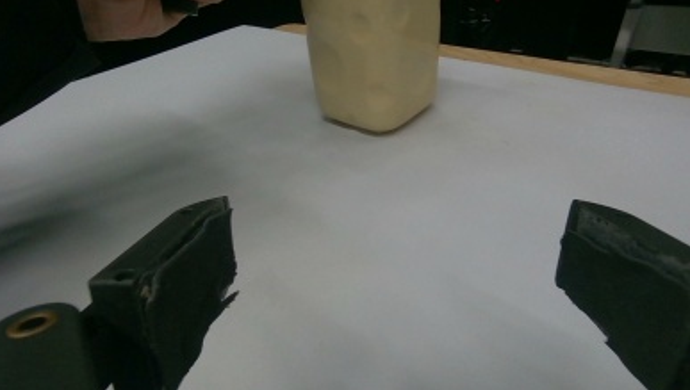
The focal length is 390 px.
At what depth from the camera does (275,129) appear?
1.101 ft

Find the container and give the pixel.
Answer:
(373,52)

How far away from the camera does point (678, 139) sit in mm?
259

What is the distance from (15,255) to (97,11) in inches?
6.12

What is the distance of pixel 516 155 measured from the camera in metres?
0.27

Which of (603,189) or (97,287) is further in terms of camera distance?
(603,189)

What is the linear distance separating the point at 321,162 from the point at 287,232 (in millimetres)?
74

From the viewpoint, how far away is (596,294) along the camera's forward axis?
0.08 meters

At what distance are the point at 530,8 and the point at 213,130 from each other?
1710 mm

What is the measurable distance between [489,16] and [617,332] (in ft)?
6.39

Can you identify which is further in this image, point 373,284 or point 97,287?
point 373,284

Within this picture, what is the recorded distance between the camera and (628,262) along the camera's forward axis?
7.2 centimetres

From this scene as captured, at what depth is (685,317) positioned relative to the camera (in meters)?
0.06

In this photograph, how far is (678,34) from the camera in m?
1.26

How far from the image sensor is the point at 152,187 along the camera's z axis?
0.28 m

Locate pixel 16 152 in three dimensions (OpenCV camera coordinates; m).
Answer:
(-0.294, -0.038, 0.355)

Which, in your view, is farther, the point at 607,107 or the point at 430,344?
the point at 607,107

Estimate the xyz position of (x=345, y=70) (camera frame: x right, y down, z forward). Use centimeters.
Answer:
(0.0, -9.1, 28.3)
